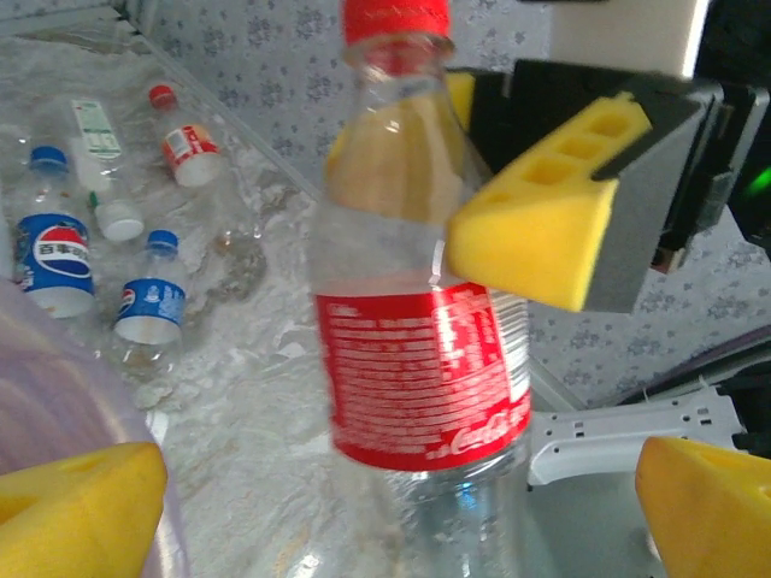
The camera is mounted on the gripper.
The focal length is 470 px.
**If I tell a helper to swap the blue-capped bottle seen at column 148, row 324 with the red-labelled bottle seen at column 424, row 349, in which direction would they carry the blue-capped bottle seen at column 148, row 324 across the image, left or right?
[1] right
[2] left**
1

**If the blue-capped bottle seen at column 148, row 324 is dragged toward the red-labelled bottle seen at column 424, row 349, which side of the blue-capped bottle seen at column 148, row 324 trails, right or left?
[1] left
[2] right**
1

